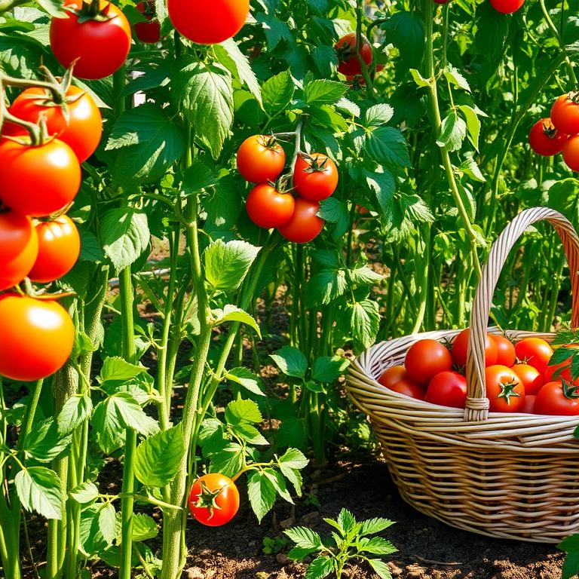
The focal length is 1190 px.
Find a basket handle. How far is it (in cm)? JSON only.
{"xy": [488, 290], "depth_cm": 137.7}
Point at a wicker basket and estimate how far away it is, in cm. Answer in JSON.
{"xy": [512, 445], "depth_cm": 133.9}
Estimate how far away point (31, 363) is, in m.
0.899
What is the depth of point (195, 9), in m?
0.994
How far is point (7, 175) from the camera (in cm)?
85.4
